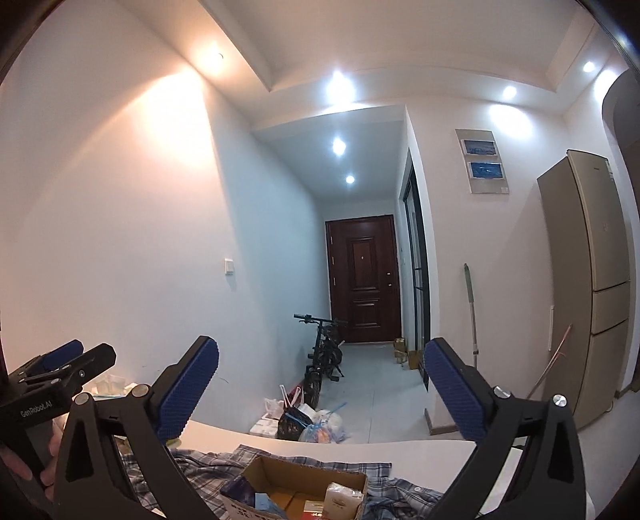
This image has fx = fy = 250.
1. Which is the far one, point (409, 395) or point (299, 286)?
Ranking point (409, 395) and point (299, 286) by depth, the farther comes out as point (299, 286).
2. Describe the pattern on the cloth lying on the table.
The cloth has a dark and light checked plaid pattern.
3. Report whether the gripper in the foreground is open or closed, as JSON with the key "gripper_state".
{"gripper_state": "open"}
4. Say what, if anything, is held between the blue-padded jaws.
nothing
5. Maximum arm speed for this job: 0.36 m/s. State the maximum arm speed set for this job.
0.36 m/s
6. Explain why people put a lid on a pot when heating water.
A lid traps heat and steam, so the water boils faster and uses less energy.
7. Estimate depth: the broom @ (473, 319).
Seen from the camera, the broom @ (473, 319) lies at a depth of 1.27 m.
